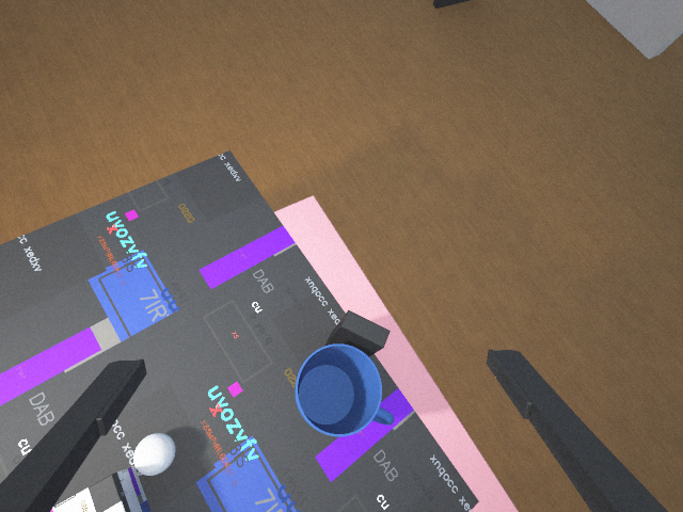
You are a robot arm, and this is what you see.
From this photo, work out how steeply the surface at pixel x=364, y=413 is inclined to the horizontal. Approximately 85°
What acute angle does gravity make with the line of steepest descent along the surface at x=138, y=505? Approximately 0°
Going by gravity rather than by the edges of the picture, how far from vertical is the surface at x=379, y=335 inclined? Approximately 90°
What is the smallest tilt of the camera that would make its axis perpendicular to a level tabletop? Approximately 26°
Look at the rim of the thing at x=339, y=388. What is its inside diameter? Approximately 8.9 centimeters
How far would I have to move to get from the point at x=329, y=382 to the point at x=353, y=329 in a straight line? Approximately 12.9 centimeters
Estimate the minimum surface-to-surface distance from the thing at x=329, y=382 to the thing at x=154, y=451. Approximately 13.8 centimeters
